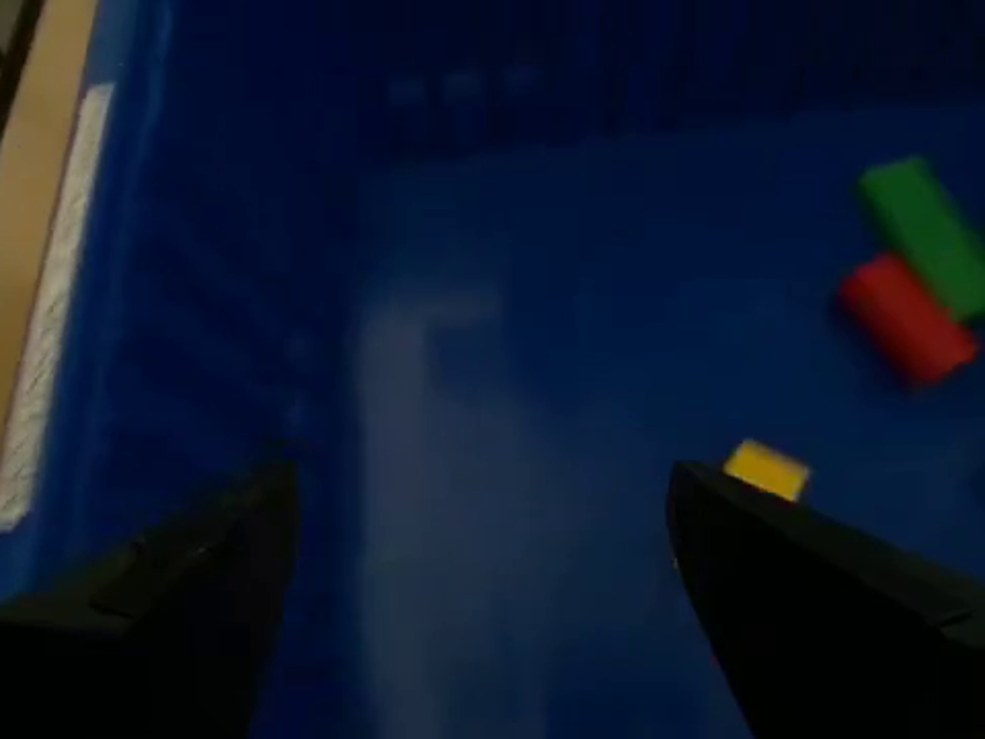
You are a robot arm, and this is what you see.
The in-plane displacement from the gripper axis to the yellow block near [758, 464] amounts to 13.5 cm to the right and 8.4 cm down.
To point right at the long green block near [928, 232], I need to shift 24.1 cm to the right and 0.5 cm up.
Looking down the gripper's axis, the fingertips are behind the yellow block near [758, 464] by 16.1 cm.
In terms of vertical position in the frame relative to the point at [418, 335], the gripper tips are further down.
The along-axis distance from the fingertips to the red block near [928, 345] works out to 19.1 cm.
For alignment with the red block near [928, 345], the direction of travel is right.
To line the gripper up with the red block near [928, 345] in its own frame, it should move 22.0 cm to the right and 3.9 cm down.
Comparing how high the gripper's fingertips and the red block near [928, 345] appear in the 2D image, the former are lower.
